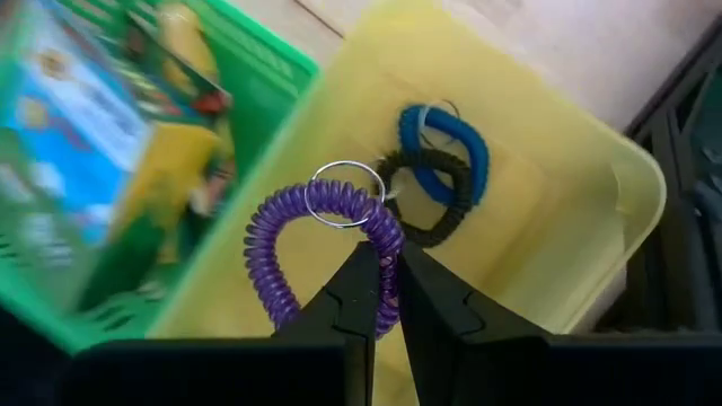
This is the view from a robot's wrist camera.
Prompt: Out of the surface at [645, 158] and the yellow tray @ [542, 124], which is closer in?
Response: The surface at [645, 158]

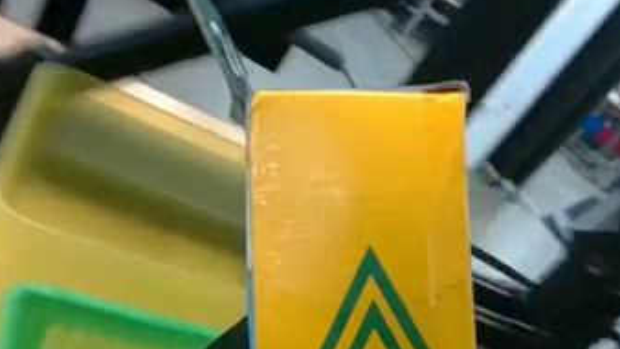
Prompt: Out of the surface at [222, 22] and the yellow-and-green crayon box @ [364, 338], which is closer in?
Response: The yellow-and-green crayon box @ [364, 338]

